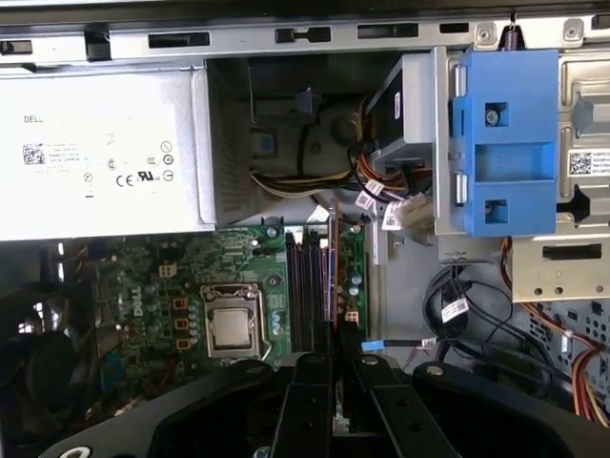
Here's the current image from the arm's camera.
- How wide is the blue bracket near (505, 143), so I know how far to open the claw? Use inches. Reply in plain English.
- To grasp the blue bracket near (505, 143), the gripper must open about 1.8 inches.
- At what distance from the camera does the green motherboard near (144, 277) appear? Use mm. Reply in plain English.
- Seen from the camera, the green motherboard near (144, 277) lies at a depth of 331 millimetres.
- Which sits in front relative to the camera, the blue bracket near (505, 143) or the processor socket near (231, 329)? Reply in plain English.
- Between the blue bracket near (505, 143) and the processor socket near (231, 329), the one more in the foreground is the blue bracket.
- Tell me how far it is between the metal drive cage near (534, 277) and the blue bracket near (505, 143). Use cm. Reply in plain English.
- From the metal drive cage near (534, 277) to the blue bracket near (505, 143) it is 6.7 centimetres.
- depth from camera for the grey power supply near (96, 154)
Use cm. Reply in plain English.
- The grey power supply near (96, 154) appears at a camera distance of 18.0 centimetres.
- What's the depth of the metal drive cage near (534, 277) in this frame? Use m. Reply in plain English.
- The metal drive cage near (534, 277) is at a depth of 0.182 metres.
